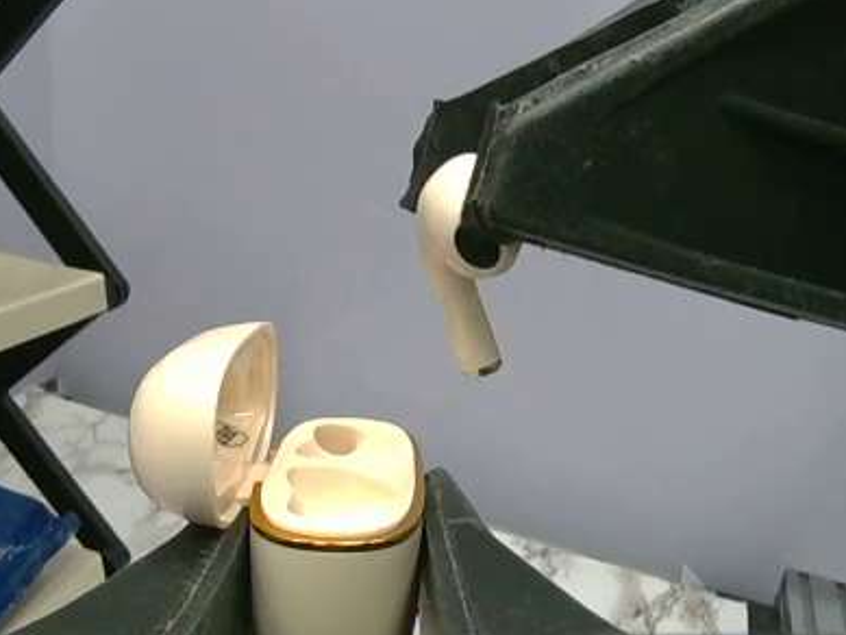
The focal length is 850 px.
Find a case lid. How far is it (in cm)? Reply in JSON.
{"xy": [207, 401], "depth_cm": 10.5}
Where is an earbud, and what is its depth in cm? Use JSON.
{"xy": [457, 259], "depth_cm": 11.0}
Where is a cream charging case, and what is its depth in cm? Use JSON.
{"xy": [338, 499], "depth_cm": 11.2}
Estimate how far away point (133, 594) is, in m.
0.091
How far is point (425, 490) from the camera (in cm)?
12.7
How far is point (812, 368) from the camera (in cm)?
64.9
